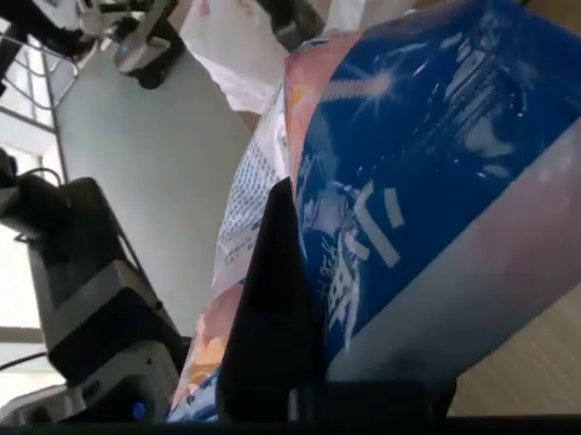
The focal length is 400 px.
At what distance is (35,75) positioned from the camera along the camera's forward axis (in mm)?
2987

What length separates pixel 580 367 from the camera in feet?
0.998

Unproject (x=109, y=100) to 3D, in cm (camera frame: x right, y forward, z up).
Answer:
(-119.1, 254.0, 77.1)

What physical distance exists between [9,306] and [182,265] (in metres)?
0.895

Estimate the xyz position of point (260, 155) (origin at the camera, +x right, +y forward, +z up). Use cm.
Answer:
(-1.0, 13.1, 2.1)

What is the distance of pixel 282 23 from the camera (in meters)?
0.447

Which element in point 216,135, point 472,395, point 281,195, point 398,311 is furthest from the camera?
point 216,135

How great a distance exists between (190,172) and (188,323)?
702mm

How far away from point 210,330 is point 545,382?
311 mm

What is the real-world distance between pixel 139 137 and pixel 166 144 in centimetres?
28.0

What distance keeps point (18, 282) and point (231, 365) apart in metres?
2.317

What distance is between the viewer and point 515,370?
1.065ft

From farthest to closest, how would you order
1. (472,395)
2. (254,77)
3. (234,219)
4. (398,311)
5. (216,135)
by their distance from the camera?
(216,135)
(254,77)
(472,395)
(234,219)
(398,311)

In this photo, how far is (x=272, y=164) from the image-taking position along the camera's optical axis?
0.122m

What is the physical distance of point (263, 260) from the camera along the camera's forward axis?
0.282 ft

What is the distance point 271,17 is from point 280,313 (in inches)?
17.88

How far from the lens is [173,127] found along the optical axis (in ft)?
6.695

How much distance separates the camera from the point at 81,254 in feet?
1.695

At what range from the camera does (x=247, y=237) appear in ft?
0.404

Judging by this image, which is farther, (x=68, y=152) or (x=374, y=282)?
(x=68, y=152)

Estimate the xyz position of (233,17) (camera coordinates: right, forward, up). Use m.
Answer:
(-0.070, 0.478, 0.245)

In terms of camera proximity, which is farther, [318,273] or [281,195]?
[281,195]

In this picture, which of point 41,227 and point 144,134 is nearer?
point 41,227
